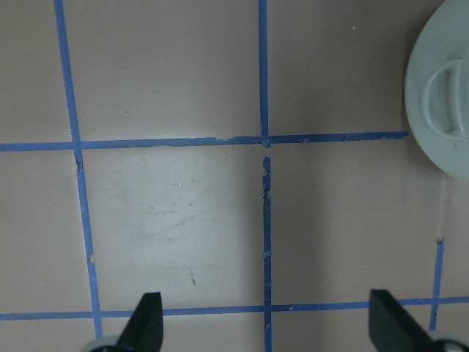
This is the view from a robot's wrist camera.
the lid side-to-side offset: Right 17.4 cm
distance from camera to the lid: 31.5 cm
